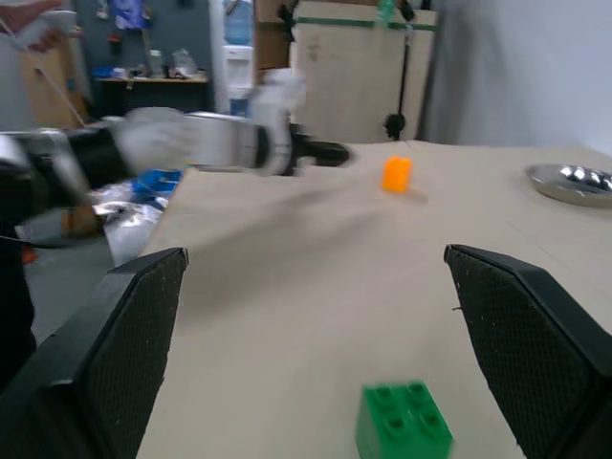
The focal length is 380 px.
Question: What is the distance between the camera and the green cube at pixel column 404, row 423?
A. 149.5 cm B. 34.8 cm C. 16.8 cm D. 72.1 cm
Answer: C.

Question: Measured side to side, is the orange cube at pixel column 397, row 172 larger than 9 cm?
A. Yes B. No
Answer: B.

